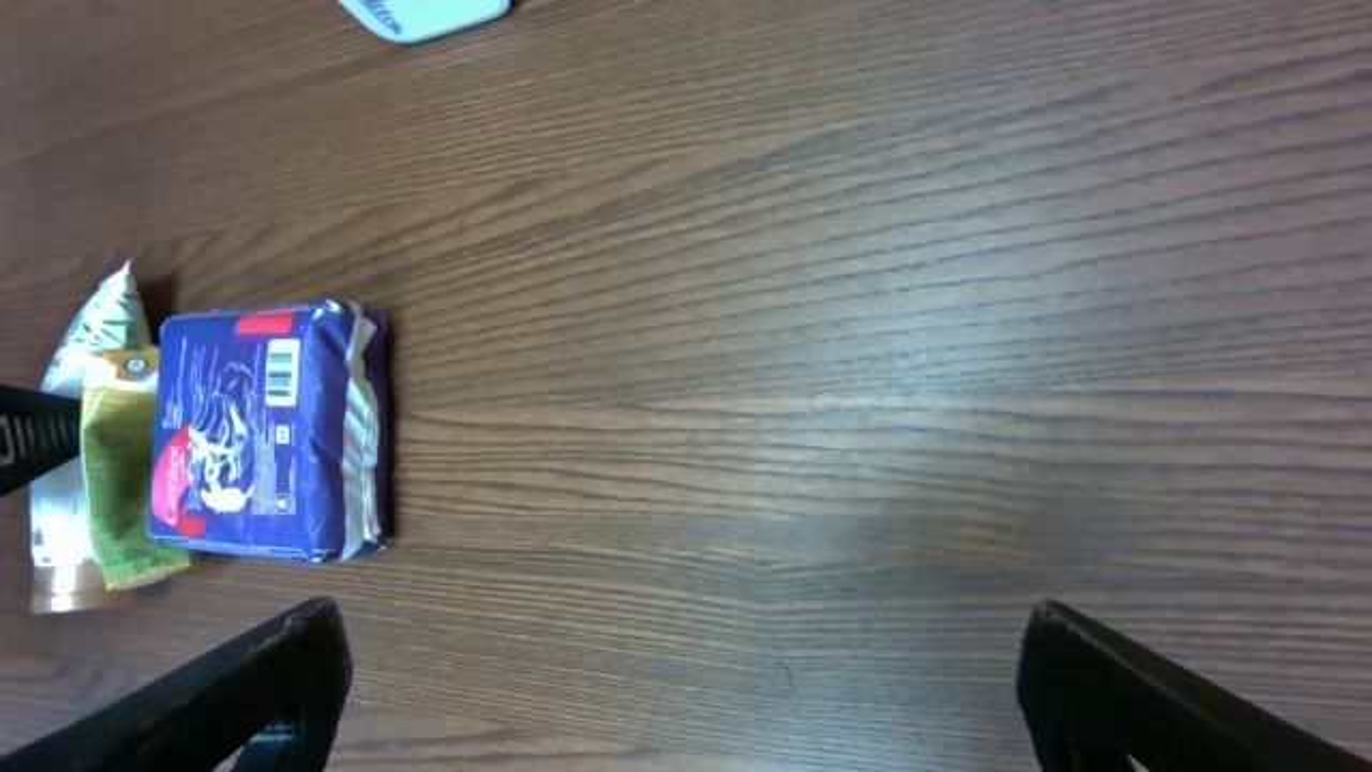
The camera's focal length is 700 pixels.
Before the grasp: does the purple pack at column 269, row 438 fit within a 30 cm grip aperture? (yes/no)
yes
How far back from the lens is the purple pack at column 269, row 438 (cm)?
35.0 cm
